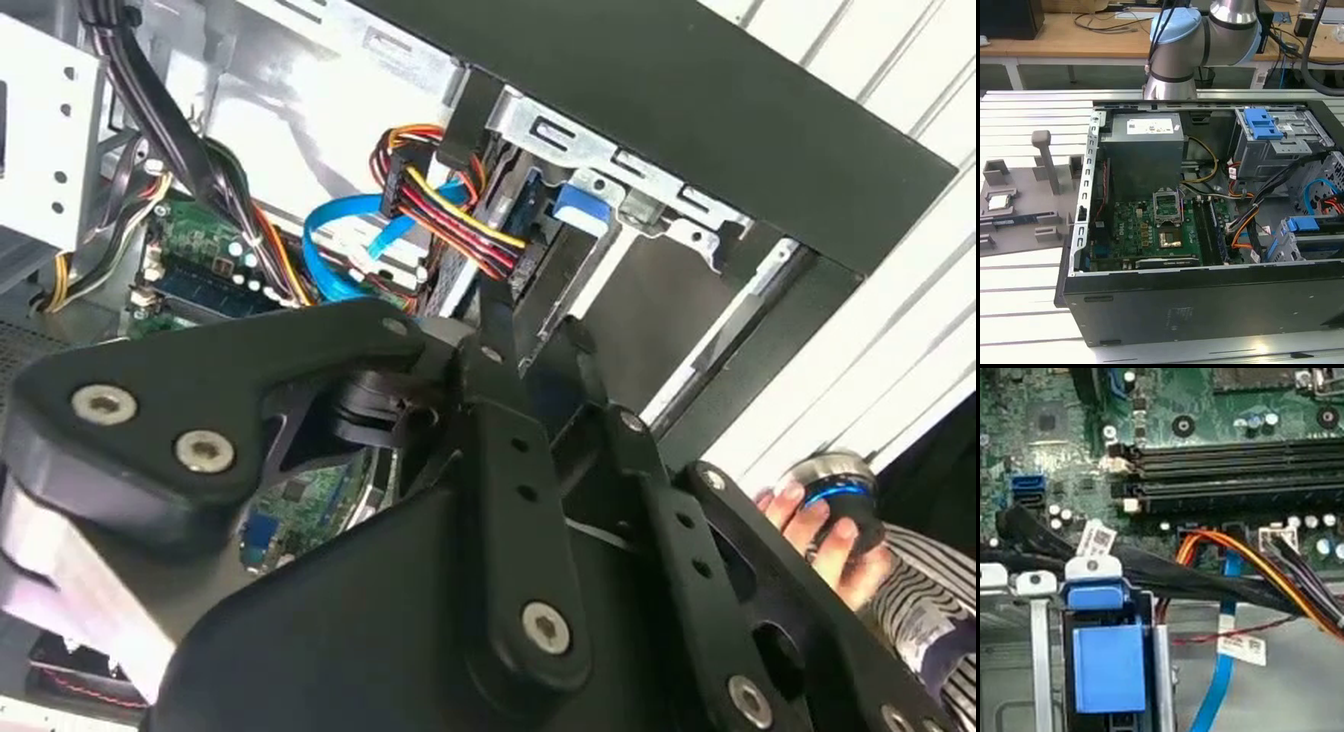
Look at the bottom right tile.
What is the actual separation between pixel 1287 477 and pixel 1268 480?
1.1 cm

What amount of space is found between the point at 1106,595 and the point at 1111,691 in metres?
0.03

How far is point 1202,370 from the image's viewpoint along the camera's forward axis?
37.0cm

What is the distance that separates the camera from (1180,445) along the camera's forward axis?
1.189ft

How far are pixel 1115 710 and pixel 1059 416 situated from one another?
0.672 feet

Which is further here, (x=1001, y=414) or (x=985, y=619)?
(x=1001, y=414)

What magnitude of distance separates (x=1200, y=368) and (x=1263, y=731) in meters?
0.19

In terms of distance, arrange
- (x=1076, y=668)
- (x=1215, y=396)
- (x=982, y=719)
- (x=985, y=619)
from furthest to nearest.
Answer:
1. (x=1215, y=396)
2. (x=982, y=719)
3. (x=985, y=619)
4. (x=1076, y=668)

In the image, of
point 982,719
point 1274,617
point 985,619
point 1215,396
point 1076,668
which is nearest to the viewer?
point 1076,668

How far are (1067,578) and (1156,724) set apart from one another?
55mm

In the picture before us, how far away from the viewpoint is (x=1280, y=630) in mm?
365

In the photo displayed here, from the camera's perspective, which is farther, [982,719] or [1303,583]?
[982,719]

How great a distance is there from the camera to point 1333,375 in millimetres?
365

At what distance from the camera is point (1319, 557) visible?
354 mm

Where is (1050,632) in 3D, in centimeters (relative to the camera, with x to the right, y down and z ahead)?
(-3.6, 2.6, 21.2)

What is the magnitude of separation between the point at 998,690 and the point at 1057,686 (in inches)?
6.10

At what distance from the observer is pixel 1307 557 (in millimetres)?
353

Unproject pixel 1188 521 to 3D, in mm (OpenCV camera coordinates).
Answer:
(13, -13, 351)

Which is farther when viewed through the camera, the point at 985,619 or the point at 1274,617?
the point at 1274,617

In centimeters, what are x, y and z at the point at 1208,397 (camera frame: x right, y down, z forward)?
(2.4, -7.8, 36.8)

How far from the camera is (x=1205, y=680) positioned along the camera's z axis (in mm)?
359

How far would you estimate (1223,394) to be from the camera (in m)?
0.37

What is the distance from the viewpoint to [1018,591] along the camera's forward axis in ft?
0.67
